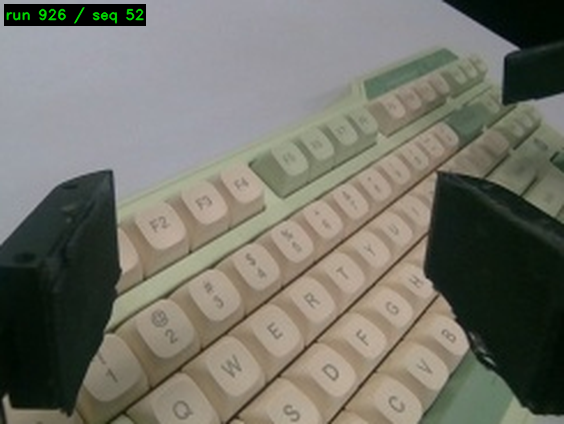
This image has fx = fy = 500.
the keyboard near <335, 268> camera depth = 6.9 in
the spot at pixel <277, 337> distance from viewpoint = 5.8 in
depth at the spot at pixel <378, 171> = 8.7 in
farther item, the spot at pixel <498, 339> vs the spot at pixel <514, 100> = The spot at pixel <514, 100>
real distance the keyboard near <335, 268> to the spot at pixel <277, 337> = 1.5 in
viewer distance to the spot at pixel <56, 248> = 2.7 in
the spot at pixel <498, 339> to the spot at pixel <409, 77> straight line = 9.5 in
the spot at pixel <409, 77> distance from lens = 11.9 in
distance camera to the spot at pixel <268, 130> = 10.7 in
